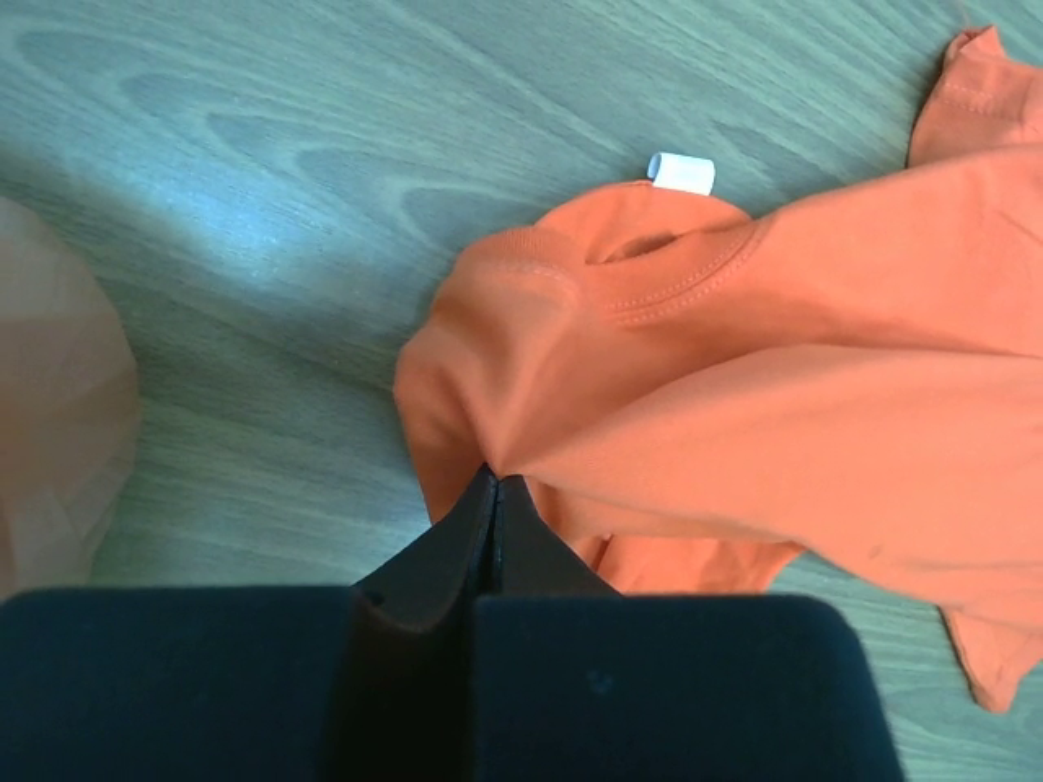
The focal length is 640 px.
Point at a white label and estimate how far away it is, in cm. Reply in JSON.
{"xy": [682, 171], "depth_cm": 23.9}
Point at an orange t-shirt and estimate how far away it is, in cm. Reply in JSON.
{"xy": [768, 377], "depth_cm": 23.5}
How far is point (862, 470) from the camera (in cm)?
27.1
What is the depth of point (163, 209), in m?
0.20
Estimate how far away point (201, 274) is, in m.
0.20
